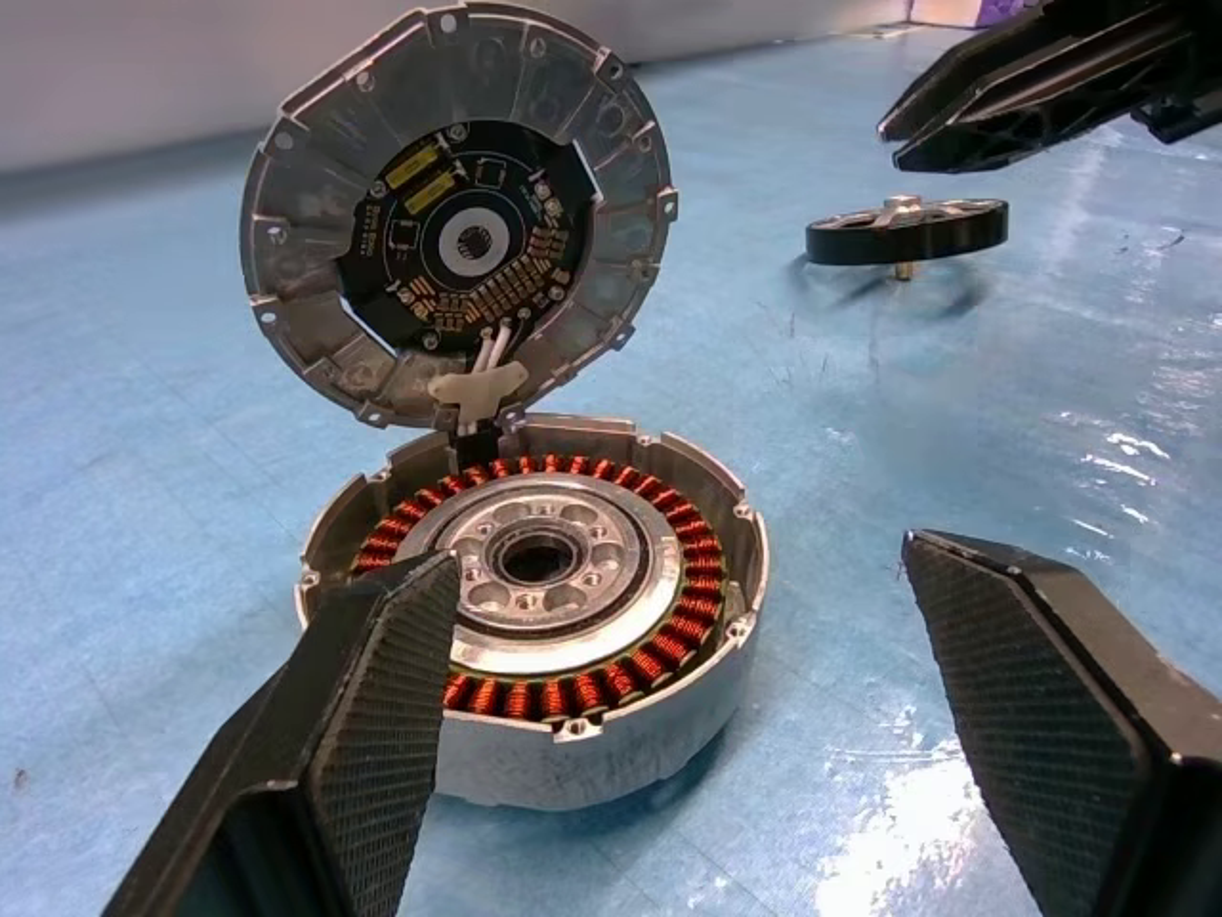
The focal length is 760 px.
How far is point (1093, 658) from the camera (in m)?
0.068
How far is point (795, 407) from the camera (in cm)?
24.4
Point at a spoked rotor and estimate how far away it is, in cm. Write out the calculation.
Pixel: (909, 228)
Edges: (806, 232), (1002, 241)
Size in pixels = √((1002 − 806)² + (241 − 232)²) = 196 px
True size ≈ 7.8 cm
Depth = focal length × true size ÷ size in pixels = 760 × 7.8 ÷ 196 = 30.2 cm
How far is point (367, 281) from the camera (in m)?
0.150
